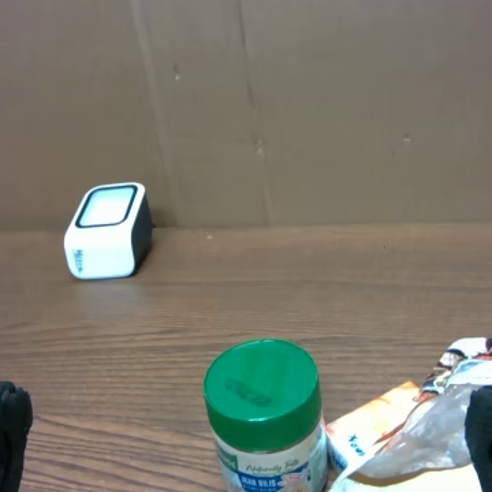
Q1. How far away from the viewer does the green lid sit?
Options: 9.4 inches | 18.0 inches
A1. 9.4 inches

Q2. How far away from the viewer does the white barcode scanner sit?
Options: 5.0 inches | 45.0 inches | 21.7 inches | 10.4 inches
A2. 21.7 inches

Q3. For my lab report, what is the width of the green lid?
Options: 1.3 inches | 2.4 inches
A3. 2.4 inches

